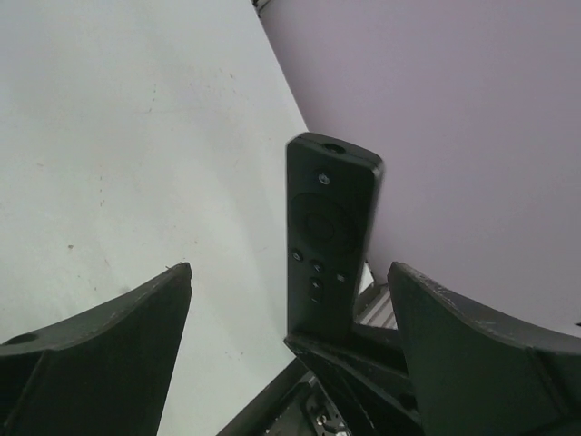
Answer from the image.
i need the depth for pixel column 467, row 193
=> 67.7 cm.
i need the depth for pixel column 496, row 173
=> 64.1 cm.
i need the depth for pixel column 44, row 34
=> 39.1 cm.
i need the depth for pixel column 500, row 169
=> 63.5 cm.
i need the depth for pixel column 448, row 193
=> 69.7 cm.
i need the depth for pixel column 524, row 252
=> 64.7 cm.
